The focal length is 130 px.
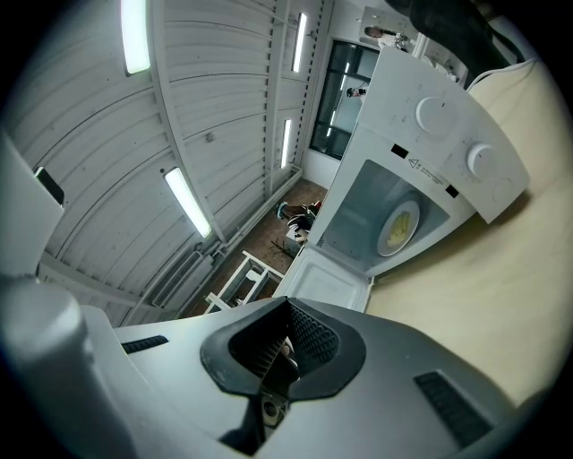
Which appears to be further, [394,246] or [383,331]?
[394,246]

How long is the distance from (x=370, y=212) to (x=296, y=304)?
1.684 feet

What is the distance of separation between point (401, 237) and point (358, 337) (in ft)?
1.129

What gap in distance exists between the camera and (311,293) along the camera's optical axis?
34.8 cm

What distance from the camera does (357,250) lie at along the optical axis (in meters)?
0.441

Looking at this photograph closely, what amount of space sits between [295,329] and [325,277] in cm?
31.5

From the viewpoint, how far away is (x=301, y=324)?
82mm

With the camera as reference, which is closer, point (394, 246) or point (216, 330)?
point (216, 330)

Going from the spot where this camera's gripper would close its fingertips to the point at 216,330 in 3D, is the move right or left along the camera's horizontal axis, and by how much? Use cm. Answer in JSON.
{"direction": "left", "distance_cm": 2.8}

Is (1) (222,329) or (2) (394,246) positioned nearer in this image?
(1) (222,329)

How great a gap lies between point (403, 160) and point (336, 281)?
34.6cm

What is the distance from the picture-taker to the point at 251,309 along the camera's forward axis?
78 mm

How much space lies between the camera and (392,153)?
0.504 feet

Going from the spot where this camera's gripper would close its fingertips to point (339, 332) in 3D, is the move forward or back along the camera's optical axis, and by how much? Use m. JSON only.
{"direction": "back", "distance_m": 0.050}

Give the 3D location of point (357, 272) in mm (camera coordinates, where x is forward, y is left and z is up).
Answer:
(401, -229, -148)

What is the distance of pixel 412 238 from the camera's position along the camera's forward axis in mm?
247

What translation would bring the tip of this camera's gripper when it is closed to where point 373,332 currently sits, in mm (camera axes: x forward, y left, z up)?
(-56, -50, 1)

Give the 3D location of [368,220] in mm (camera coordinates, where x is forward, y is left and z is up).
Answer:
(498, -326, 27)

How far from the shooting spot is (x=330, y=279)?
1.239ft

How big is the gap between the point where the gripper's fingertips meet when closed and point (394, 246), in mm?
339

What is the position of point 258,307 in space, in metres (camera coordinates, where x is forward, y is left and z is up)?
(0.081, 0.019, -0.053)

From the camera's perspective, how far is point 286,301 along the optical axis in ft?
0.311

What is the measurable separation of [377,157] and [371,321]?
0.216m

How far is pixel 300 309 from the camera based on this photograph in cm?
8.4

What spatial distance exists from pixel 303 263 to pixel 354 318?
0.323m
